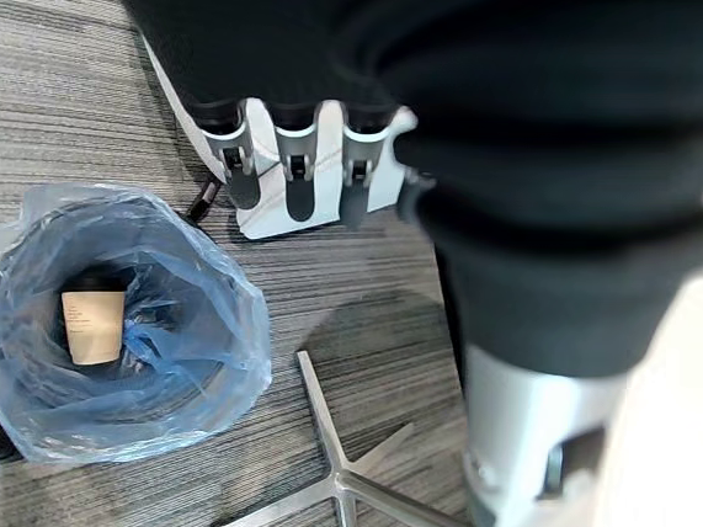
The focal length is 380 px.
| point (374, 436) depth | 0.783 m |
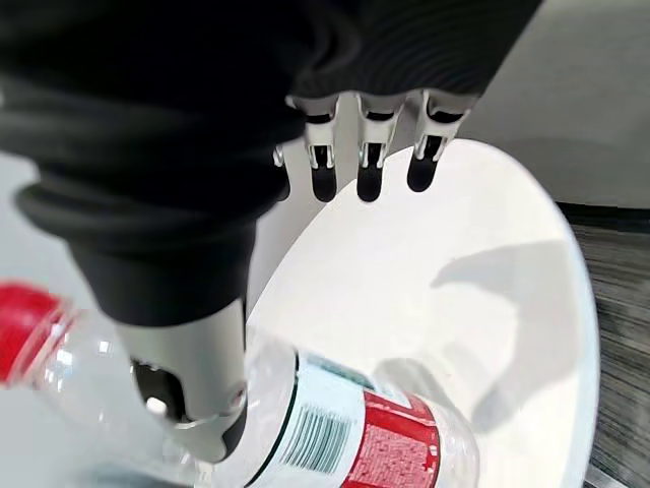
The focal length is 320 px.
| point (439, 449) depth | 0.155 m |
